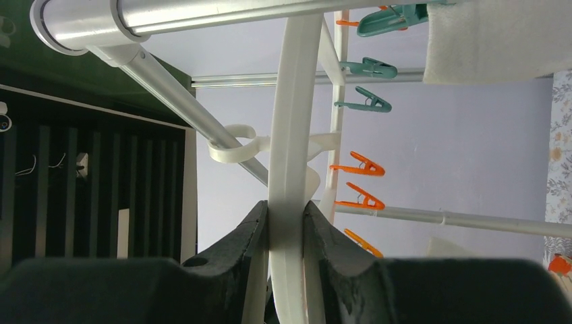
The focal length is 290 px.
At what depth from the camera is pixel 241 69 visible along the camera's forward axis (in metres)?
0.805

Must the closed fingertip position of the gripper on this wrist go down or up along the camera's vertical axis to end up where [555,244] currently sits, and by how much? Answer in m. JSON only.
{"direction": "down", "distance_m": 0.148}

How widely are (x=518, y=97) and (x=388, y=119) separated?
0.303 metres

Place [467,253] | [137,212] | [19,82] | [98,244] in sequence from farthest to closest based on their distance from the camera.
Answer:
[137,212], [98,244], [19,82], [467,253]

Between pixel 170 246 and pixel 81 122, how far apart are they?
1140mm

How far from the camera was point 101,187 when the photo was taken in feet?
5.575

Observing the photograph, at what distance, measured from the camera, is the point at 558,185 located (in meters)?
0.609

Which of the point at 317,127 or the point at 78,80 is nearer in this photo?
the point at 317,127

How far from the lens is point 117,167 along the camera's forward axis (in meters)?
1.775

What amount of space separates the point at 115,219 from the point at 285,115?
2.011 metres

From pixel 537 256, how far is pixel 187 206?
7.292ft

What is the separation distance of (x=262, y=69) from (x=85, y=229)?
1494 millimetres

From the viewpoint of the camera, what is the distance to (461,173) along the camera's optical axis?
0.734m

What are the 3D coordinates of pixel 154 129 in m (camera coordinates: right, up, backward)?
(-0.943, 0.254, -2.044)

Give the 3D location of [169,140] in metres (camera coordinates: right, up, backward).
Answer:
(-0.907, 0.192, -2.215)

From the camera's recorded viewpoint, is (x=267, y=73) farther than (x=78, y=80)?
No

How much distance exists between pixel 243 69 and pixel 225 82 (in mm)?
88

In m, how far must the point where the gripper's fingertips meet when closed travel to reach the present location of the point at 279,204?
0.024

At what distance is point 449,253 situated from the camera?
73.4cm

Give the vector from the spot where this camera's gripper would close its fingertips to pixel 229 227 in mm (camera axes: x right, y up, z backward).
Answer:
(-183, -172, -748)

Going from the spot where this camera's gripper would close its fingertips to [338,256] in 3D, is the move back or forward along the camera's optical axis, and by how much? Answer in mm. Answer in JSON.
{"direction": "back", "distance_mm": 76}

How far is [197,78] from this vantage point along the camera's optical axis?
0.882m

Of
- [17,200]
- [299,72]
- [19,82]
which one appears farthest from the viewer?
[17,200]

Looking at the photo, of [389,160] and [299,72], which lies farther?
[389,160]

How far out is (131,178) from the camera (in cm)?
189.6

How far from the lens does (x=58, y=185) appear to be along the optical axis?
148.5 cm

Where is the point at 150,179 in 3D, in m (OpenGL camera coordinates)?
(-0.971, -0.097, -2.044)
